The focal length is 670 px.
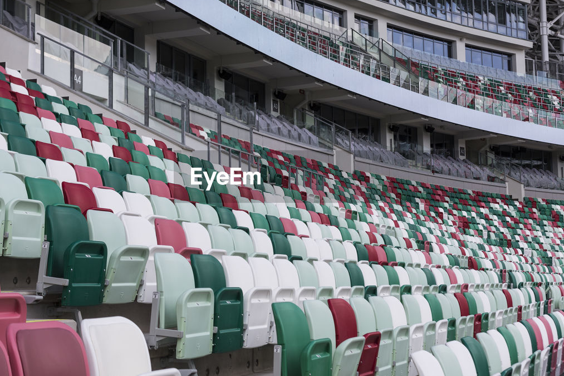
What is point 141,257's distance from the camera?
3.47 m

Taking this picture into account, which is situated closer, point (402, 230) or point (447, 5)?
point (402, 230)

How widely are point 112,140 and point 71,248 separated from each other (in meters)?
4.07

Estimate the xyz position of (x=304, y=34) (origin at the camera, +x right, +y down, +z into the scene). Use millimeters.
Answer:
(533, -3667, 16065)

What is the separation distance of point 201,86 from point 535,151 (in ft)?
51.6

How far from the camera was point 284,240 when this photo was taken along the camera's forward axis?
561cm

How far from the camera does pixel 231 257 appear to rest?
398cm

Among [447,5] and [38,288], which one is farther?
[447,5]

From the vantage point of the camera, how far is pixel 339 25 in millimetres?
20810

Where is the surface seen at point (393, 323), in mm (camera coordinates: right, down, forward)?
(691, 838, 4173)

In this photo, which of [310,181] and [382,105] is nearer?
[310,181]

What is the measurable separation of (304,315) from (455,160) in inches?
727

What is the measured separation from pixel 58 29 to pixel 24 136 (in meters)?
4.13

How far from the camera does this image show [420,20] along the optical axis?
2270 cm

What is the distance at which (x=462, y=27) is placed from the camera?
23.7m

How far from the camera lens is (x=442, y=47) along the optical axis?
78.6 ft

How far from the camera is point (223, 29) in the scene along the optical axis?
13421 millimetres

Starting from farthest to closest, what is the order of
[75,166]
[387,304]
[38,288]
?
[75,166] → [387,304] → [38,288]

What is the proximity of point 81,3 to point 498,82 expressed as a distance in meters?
15.4

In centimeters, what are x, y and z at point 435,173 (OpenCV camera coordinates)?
(441, -42, 1933)

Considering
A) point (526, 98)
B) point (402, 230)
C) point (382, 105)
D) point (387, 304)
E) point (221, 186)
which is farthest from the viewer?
point (526, 98)

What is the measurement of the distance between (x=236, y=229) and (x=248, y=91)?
11879mm

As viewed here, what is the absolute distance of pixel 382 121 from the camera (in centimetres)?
2086
